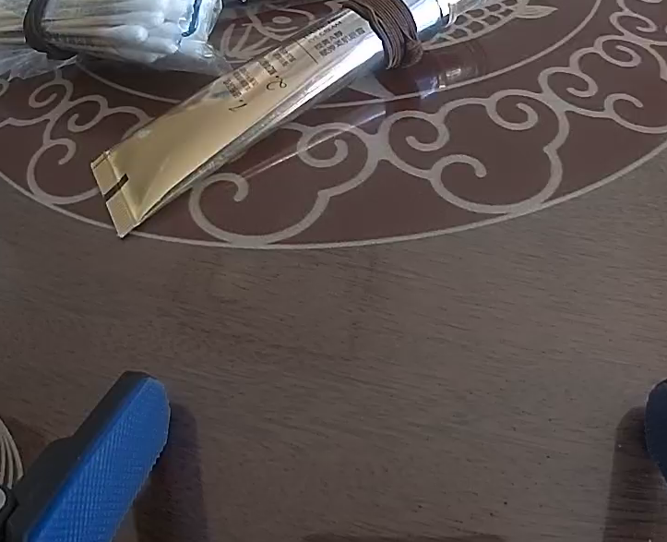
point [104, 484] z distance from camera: 8.7 cm
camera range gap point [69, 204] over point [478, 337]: 3.4 cm
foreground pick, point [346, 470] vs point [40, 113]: point [346, 470]
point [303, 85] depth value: 15.3 cm
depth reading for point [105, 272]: 14.5 cm
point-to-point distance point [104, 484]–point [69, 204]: 9.9 cm
